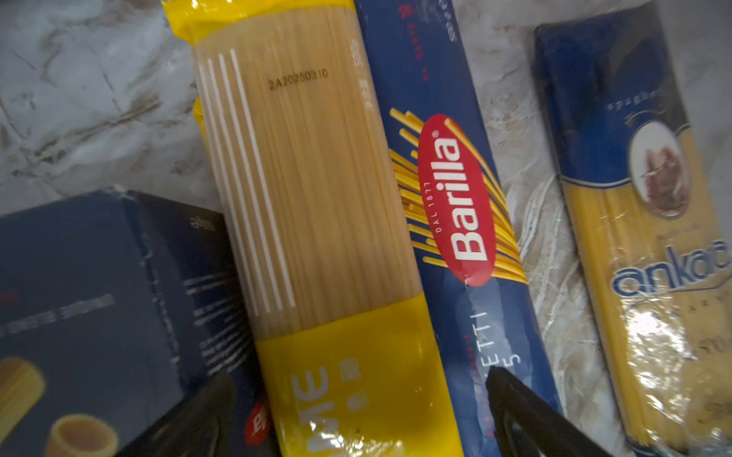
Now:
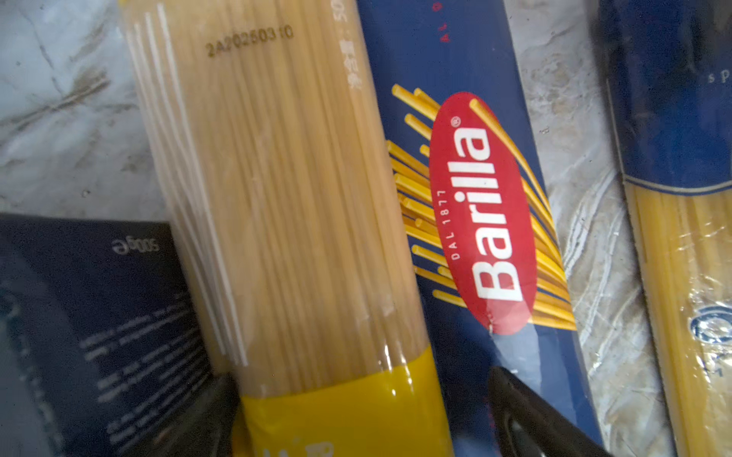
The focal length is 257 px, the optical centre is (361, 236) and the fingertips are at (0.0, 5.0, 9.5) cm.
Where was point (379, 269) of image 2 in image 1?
[384, 234]
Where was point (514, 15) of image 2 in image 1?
[475, 58]
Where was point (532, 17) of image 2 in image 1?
[489, 60]
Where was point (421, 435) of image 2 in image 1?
[422, 353]
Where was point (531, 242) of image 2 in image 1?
[490, 218]
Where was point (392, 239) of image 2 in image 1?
[394, 212]
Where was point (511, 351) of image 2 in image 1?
[480, 299]
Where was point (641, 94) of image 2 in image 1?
[567, 117]
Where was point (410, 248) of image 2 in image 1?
[406, 223]
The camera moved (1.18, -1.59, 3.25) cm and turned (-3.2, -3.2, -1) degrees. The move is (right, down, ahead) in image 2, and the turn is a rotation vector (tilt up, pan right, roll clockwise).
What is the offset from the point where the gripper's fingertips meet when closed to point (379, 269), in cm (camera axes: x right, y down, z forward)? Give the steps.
In image 1: (384, 234)
Lens distortion: small
Corrected for the turn = (384, 234) rotated by (3.2, 3.2, 1) degrees = (399, 220)
Parallax in y = 220 − 269 = -49 px
Pixels from centre = 220 − 236 = -16 px
Depth = (focal length × move down − pixels from centre × move ahead) / parallax = (257 × (-1.59) − (-16) × 3.25) / (-49) = (-408.63 − (-52)) / (-49) = -356.63 / (-49) = 7.3 cm
Right of the camera = (x − centre x) × depth / focal length = (379 − 361) × 7.3 / 257 = 0.5 cm
Down from the camera = (y − centre y) × depth / focal length = (269 − 236) × 7.3 / 257 = 0.9 cm
Offset = (right, down, depth) − fingertips = (0.5, 0.9, 7.3) − (0.0, 5.0, 9.5) = (0.5, -4.1, -2.2) cm
Between the fingers? no
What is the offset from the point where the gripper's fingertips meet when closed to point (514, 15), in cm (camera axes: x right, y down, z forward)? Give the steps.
In image 1: (475, 58)
Lens distortion: small
Corrected for the turn = (475, 58) rotated by (3.2, 3.2, 1) degrees = (501, 33)
Parallax in y = 33 − 15 = 18 px
Pixels from centre = 33 − 236 = -203 px
Depth = (focal length × move down − pixels from centre × move ahead) / parallax = (257 × (-1.59) − (-203) × 3.25) / 18 = (-408.63 − (-659.75)) / 18 = 251.12 / 18 = 14.0 cm
Right of the camera ≈ 8.4 cm
Down from the camera ≈ -11.4 cm
Offset = (right, down, depth) − fingertips = (8.4, -11.4, 14.0) − (0.0, 5.0, 9.5) = (8.4, -16.4, 4.5) cm
Between the fingers? no
